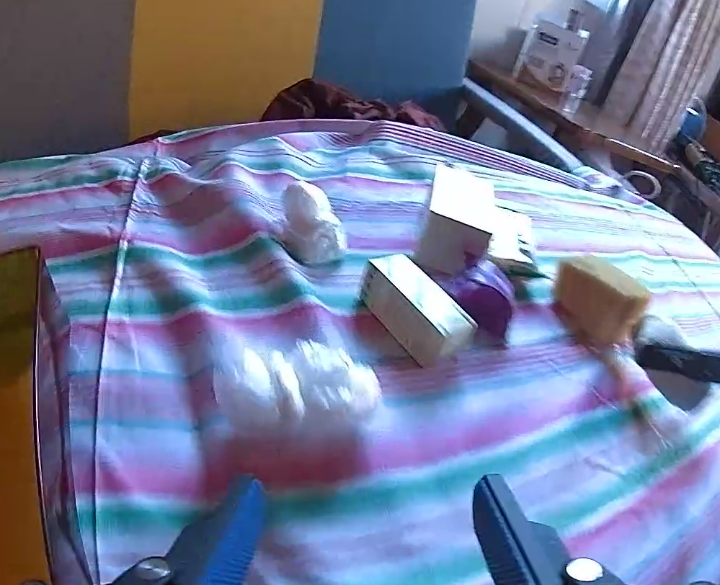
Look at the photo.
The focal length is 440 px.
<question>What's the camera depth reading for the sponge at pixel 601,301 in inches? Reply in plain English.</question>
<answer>Somewhere near 12.4 inches.</answer>
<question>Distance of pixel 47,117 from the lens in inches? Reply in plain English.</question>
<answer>Roughly 27.5 inches from the viewpoint.</answer>
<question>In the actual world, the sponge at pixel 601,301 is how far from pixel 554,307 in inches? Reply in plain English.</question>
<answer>Close to 1.8 inches.</answer>
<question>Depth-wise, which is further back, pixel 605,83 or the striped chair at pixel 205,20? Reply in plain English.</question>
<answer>Pixel 605,83.</answer>
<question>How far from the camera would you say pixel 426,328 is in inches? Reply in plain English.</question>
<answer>Pixel 426,328 sits about 10.1 inches away.</answer>
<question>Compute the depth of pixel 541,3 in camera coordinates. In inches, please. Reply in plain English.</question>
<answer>Approximately 46.7 inches.</answer>
